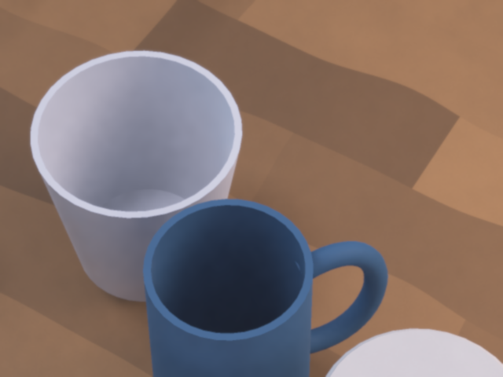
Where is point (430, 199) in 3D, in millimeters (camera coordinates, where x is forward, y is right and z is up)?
(866, 82, -5)

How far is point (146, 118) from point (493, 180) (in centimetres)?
16.5

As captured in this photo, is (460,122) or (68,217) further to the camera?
(460,122)

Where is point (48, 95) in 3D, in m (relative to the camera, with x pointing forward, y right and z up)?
(0.797, -0.086, 0.039)

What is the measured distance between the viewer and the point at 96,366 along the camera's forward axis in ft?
2.673

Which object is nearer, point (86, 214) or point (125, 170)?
point (86, 214)

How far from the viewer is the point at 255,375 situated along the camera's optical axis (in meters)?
0.729

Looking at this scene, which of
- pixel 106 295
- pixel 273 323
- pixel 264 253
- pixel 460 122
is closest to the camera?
pixel 273 323

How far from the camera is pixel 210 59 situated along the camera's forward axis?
917mm

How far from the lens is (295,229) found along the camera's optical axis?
28.92 inches

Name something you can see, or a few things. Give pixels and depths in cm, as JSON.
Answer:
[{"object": "cup", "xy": [132, 155], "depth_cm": 85.0}]

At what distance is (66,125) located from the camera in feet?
2.671

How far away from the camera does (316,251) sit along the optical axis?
74.4 centimetres

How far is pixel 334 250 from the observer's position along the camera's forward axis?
2.440 feet

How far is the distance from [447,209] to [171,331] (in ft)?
0.641

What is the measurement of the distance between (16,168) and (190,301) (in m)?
0.135

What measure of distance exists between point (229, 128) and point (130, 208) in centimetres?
8.4

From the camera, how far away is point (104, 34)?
926 mm
